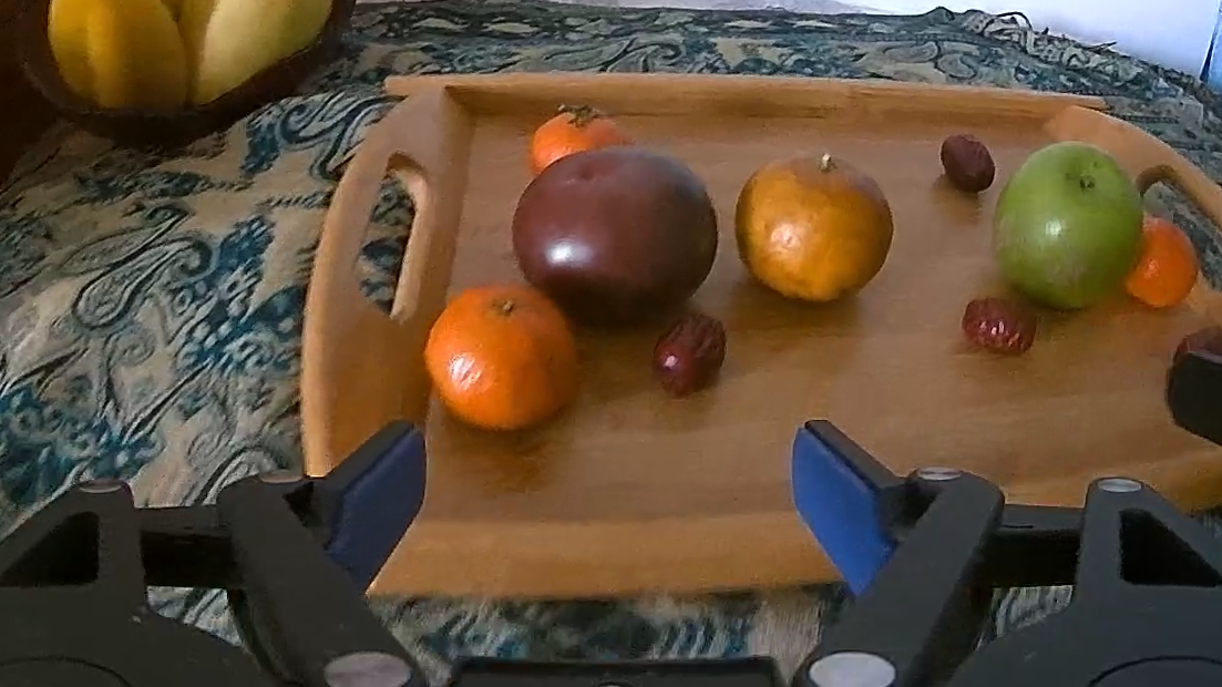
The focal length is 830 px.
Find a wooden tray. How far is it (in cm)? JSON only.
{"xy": [646, 488], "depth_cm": 22.0}
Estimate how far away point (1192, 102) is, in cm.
47.9
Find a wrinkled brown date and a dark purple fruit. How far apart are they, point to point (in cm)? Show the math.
Wrinkled brown date: pixel (688, 354), depth ~ 23.9 cm
Dark purple fruit: pixel (615, 228), depth ~ 24.9 cm
Offset across the image ~ 4.2 cm
Depth offset = 24.9 - 23.9 = 1.0 cm
Straight-line distance = sqrt(offset across the image**2 + depth offset**2) = sqrt(4.2**2 + 1.0**2) = 4.3 cm
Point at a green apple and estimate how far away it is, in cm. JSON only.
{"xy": [1070, 208], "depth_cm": 25.5}
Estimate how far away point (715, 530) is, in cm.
18.7
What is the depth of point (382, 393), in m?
0.225
